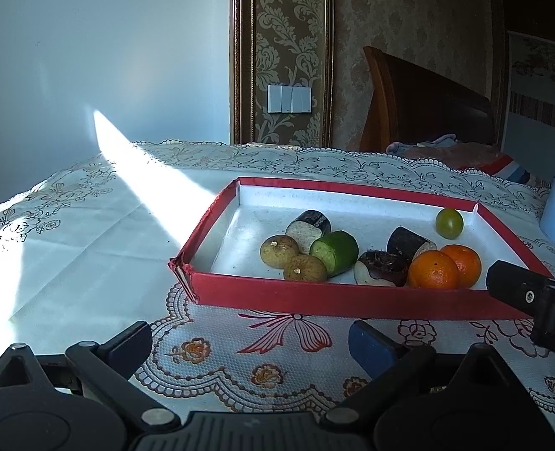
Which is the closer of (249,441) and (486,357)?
(249,441)

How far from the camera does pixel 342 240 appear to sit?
0.241 meters

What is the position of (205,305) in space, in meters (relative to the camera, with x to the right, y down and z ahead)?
(-0.050, 0.056, 0.210)

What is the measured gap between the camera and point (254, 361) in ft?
0.561

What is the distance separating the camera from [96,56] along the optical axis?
64.5 centimetres

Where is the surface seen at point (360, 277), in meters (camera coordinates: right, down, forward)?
(0.063, 0.038, 0.227)

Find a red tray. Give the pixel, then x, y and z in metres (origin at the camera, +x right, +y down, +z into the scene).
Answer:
(339, 298), at (0.040, 0.045, 0.193)

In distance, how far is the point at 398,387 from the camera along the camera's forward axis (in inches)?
2.72

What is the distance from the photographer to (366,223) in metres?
0.340

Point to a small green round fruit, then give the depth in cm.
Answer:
[449, 222], 31.0 cm

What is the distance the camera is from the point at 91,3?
568 millimetres

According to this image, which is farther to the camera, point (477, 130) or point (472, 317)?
point (477, 130)

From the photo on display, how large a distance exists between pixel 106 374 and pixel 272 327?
0.449ft

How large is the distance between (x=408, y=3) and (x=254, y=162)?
55.71 inches

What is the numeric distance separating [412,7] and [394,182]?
1392 mm

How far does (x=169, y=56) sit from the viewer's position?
2.474 feet

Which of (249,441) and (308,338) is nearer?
(249,441)

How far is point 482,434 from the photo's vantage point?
45mm

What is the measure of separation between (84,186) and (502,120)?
11.651 ft
